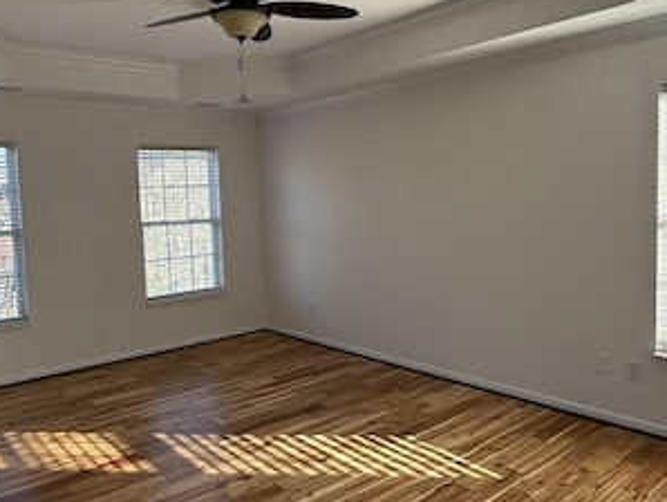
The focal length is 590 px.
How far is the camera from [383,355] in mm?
5364

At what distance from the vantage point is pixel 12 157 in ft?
15.4

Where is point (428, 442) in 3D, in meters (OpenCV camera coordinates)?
(0.56, 1.16, 3.69)

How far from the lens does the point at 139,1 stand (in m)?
3.38

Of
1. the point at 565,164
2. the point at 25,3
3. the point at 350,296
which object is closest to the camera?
the point at 25,3

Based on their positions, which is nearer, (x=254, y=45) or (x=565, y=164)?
(x=565, y=164)

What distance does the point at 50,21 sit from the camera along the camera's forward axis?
3.72 m

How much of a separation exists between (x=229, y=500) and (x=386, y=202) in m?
2.88

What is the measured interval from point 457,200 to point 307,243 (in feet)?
6.15

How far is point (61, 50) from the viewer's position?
175 inches

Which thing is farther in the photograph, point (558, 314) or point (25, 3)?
point (558, 314)

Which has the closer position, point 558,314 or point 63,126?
point 558,314

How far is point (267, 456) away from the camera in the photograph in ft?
11.5

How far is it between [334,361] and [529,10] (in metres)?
3.26

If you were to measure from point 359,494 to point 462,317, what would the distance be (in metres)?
1.97

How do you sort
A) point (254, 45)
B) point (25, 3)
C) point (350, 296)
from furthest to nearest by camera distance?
point (350, 296) → point (254, 45) → point (25, 3)

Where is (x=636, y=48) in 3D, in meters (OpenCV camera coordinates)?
(1.76, -1.19, 3.59)

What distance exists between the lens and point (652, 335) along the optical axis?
372 cm

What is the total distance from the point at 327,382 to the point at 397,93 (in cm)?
243

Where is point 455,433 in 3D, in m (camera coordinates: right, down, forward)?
(0.75, 1.14, 3.82)

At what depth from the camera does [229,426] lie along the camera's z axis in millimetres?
3934

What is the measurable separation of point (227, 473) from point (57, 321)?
258 cm

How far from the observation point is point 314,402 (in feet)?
14.4
